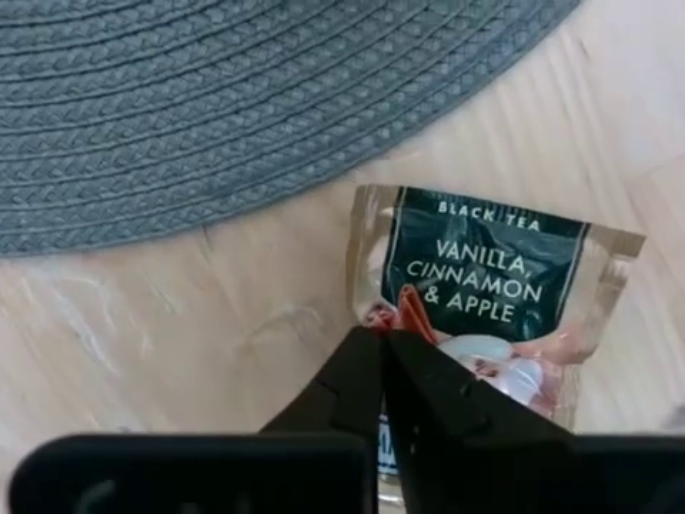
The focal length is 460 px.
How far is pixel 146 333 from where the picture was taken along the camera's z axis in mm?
92

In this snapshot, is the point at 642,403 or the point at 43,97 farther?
the point at 642,403

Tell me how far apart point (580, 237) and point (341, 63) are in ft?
0.186

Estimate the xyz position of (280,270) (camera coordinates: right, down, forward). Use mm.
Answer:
(-12, 3, 92)

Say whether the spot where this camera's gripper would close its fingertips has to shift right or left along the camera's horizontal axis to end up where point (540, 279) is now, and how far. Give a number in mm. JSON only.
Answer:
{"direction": "right", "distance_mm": 30}

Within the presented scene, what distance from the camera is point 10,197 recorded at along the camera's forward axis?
3.31 inches

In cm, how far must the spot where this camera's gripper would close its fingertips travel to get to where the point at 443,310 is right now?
2.2

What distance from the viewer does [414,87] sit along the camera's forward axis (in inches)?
3.41

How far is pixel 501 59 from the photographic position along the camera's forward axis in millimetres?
87

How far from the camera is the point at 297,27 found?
0.082m

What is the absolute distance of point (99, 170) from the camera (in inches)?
3.31

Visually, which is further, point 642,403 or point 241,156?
point 642,403

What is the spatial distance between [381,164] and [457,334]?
0.122ft

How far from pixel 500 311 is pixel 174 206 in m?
0.067

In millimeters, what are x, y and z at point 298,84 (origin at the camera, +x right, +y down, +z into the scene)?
(-8, -31, 84)

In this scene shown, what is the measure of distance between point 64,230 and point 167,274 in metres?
0.021

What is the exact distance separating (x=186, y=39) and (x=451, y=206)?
5.7 centimetres

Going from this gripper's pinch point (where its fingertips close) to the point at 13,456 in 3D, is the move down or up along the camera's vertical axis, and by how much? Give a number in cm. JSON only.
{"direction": "down", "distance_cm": 2.3}

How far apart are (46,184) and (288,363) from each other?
0.190ft

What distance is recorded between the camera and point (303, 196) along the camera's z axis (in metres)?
0.089

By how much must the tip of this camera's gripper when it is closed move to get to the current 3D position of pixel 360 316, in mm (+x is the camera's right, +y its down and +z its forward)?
(-5, -7, -15)

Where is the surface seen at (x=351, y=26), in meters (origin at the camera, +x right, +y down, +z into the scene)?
(0.002, -0.042, 0.083)

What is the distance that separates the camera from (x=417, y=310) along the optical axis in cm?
9.3

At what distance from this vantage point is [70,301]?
0.089 meters
